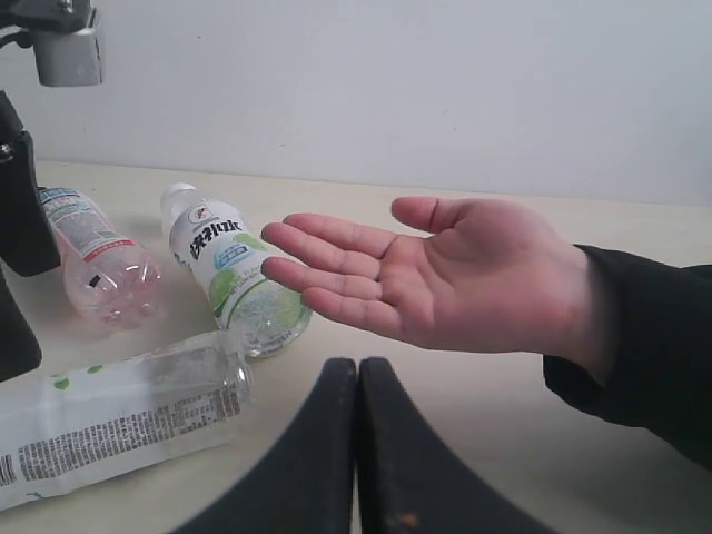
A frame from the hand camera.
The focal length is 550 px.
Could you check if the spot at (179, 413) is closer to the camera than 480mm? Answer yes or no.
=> yes
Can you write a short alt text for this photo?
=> An open hand is held out over a pale table beside some plastic bottles lying on their sides.
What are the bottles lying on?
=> A pale tabletop
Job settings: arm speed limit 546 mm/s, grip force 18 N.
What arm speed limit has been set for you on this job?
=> 546 mm/s
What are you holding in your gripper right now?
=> I don't appear to be holding anything.
